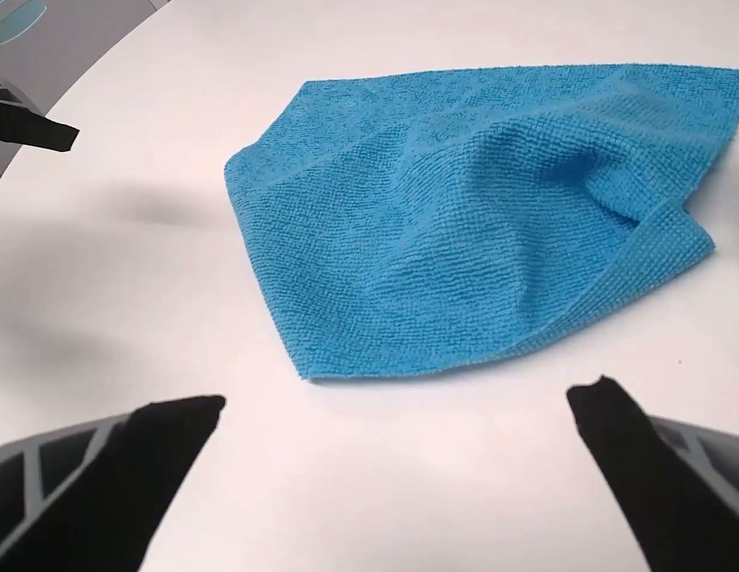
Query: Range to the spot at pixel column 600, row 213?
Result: 22.5 cm
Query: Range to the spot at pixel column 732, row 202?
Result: 21.2 cm
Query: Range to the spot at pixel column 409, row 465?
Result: 19.4 cm
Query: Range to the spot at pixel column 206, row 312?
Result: 28.2 cm
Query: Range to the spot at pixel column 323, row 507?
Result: 19.6 cm
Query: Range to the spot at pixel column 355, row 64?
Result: 39.5 cm
